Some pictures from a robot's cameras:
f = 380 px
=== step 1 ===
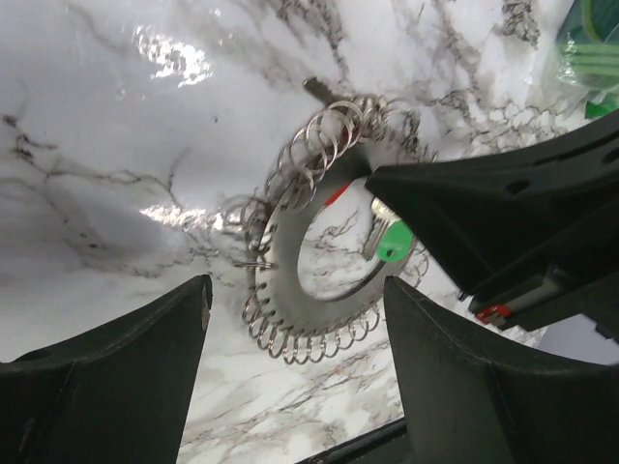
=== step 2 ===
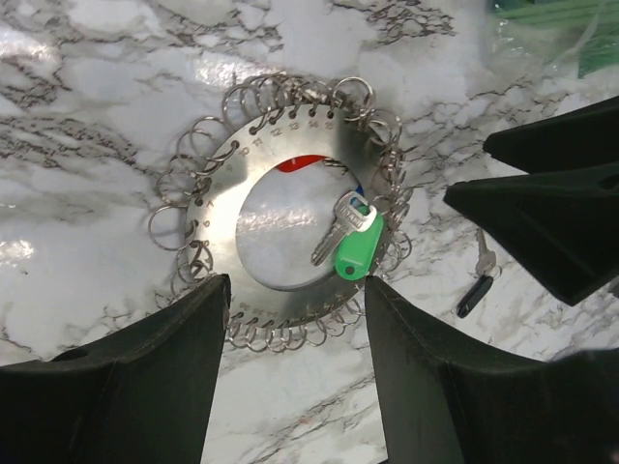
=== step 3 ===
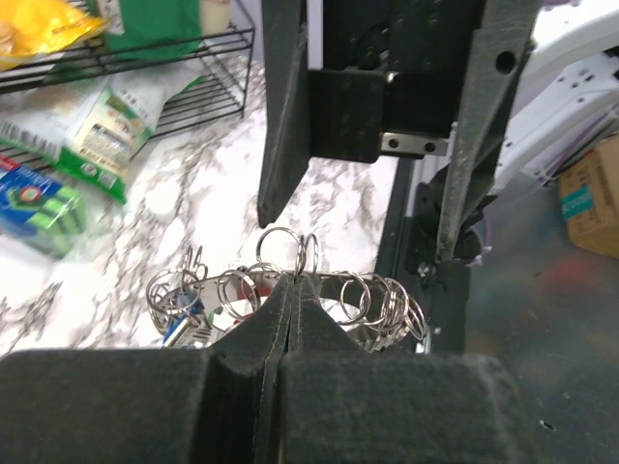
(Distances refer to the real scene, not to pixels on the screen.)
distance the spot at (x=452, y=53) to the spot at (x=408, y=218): 50.3 centimetres
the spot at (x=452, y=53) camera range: 17.5 centimetres
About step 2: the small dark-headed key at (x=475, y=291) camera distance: 34.5 centimetres
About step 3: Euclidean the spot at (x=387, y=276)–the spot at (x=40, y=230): 45.7 centimetres
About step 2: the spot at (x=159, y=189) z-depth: 18.4 centimetres
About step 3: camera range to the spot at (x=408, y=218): 66.4 centimetres
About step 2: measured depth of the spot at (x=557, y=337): 48.1 centimetres
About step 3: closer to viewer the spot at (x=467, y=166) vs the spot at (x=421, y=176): The spot at (x=467, y=166)
